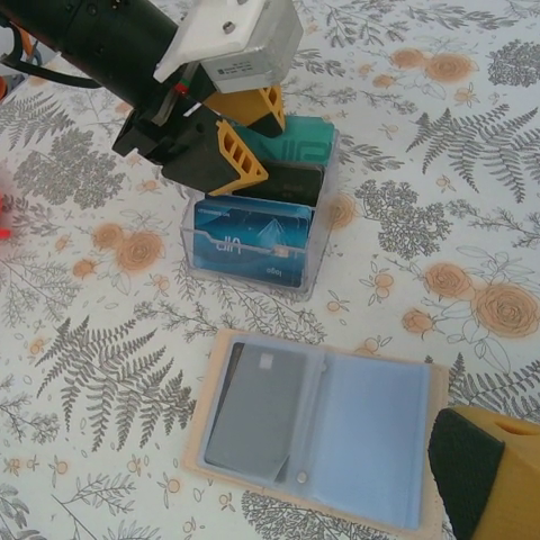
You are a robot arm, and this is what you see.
left or right to line up w/ the floral table cover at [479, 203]?
[1] left
[2] right
-> 2
Tell me whether the dark grey card is left or right of the end effector.
[1] right
[2] left
-> 1
Advance the TCP 30 centimeters along its approach direction: would it remain short of the dark grey card?
[1] Yes
[2] No
-> 2
State whether the card holder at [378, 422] appears left or right of the gripper.
[1] right
[2] left
-> 1
